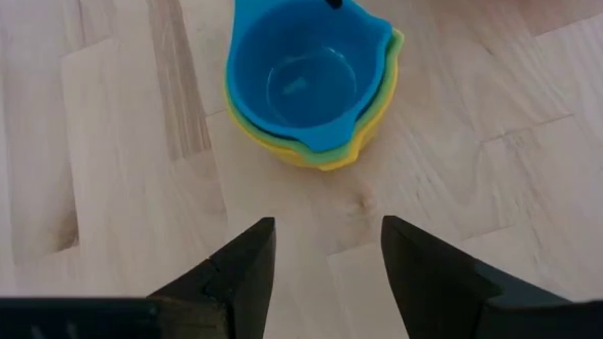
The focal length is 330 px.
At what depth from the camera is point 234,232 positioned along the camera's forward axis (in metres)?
0.181

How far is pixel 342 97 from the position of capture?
6.35 inches

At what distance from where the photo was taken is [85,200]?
20.1cm

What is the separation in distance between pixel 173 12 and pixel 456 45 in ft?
0.584

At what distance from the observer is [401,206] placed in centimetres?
17.0

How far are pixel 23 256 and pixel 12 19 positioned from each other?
176 millimetres

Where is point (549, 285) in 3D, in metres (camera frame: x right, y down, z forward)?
(0.113, 0.053, 0.152)

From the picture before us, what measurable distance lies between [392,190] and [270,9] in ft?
0.343

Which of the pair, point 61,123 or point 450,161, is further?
point 61,123

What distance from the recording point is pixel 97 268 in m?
0.190

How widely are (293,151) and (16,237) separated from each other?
0.197 metres

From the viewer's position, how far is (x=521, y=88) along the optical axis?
0.173m

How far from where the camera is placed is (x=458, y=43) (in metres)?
0.183

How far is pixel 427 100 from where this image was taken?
7.07 inches

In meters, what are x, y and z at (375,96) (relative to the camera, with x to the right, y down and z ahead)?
(0.029, -0.029, 0.133)

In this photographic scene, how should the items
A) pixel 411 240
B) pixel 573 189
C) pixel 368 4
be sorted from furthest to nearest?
1. pixel 368 4
2. pixel 573 189
3. pixel 411 240

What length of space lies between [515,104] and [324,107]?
0.326 ft

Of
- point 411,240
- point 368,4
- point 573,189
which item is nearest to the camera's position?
point 411,240

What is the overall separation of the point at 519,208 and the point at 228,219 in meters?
0.148

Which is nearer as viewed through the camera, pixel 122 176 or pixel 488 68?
pixel 488 68

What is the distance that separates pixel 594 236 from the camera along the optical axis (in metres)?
0.154

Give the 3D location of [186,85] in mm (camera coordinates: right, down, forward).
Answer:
(-72, -52, 205)
